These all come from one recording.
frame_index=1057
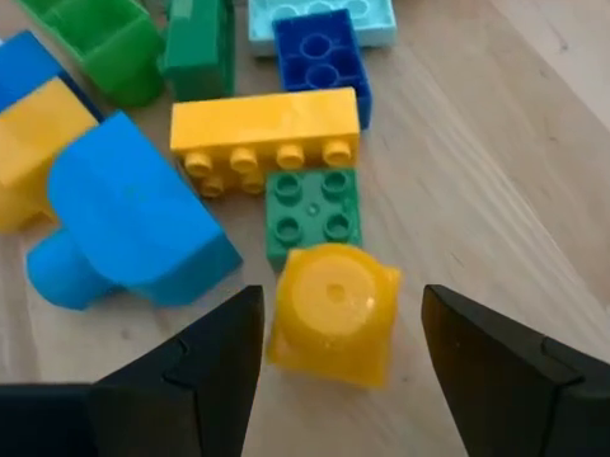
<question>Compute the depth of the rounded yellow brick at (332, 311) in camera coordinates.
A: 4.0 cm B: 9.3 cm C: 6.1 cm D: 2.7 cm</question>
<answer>B</answer>
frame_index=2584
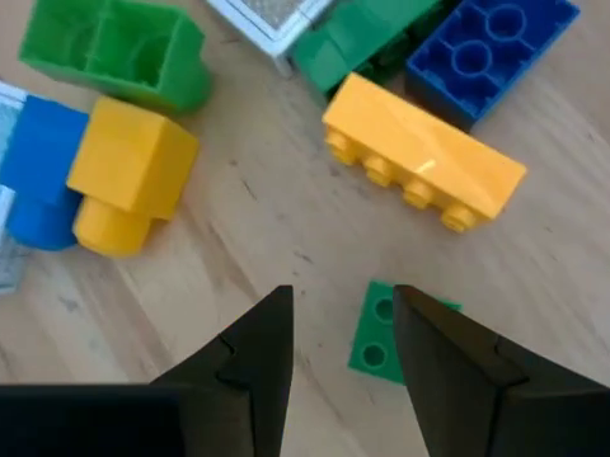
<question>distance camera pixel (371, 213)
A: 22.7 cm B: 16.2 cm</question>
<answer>B</answer>
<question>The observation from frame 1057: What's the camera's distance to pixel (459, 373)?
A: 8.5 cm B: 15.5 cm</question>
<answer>A</answer>
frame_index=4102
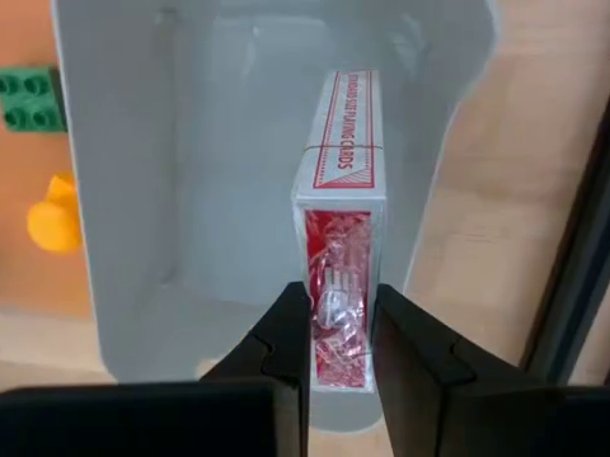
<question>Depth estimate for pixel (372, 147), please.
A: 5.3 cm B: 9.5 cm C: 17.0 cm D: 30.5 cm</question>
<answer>B</answer>
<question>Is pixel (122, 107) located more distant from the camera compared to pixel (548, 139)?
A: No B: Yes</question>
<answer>A</answer>
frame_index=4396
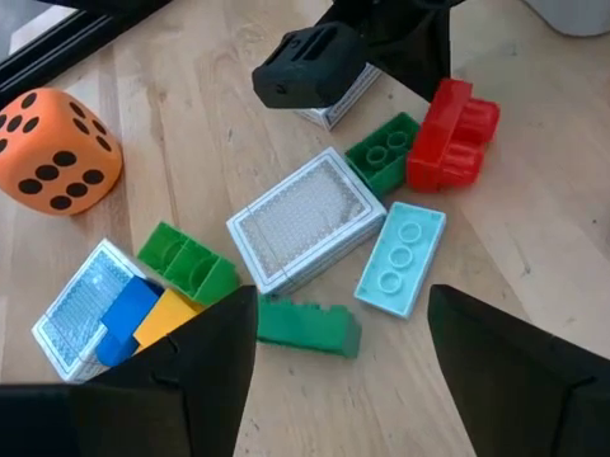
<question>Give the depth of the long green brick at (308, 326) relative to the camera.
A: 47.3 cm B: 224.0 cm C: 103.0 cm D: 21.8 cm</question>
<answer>D</answer>
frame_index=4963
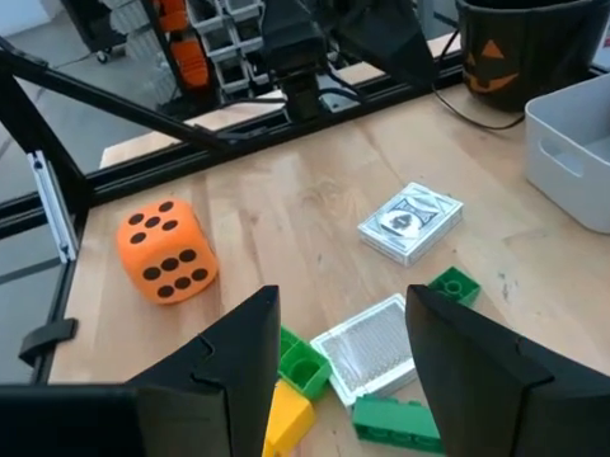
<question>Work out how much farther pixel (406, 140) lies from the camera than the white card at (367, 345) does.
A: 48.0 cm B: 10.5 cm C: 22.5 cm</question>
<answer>C</answer>
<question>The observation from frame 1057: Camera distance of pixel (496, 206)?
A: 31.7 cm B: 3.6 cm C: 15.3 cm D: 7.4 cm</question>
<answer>C</answer>
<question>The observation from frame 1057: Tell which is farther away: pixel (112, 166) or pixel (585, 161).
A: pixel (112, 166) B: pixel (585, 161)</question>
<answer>B</answer>
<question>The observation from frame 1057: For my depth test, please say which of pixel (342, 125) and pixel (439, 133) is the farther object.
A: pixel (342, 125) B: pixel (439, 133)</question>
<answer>B</answer>
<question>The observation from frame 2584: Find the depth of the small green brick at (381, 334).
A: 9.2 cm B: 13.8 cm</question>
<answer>B</answer>
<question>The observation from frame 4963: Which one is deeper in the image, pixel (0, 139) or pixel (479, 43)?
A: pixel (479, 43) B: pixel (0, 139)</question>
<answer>B</answer>
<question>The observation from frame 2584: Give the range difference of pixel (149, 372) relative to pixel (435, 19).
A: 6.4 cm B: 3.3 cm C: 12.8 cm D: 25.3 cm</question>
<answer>B</answer>
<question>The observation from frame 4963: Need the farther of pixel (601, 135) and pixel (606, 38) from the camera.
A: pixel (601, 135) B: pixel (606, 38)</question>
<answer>B</answer>
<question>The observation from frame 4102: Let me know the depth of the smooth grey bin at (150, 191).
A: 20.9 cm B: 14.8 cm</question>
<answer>A</answer>
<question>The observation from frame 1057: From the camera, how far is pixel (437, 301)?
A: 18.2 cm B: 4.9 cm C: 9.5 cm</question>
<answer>C</answer>
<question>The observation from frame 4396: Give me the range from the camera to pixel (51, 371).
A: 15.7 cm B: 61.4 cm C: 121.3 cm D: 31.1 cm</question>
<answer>D</answer>
